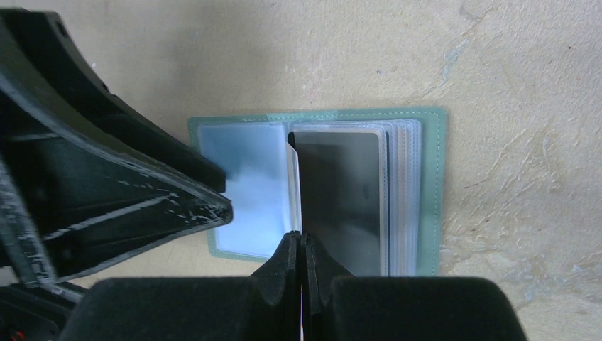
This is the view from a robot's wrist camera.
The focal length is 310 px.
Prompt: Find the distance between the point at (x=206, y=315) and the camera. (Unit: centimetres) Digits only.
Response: 3.1

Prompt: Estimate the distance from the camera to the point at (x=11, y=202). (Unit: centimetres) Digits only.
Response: 10.7

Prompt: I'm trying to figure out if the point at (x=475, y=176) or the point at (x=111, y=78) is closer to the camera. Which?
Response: point at (x=475, y=176)

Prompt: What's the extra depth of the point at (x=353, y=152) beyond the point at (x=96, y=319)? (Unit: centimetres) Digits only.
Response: 12.5

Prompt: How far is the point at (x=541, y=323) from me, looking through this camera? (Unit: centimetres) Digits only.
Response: 17.7

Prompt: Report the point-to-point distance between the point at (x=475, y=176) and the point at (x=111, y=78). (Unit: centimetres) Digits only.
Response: 24.8

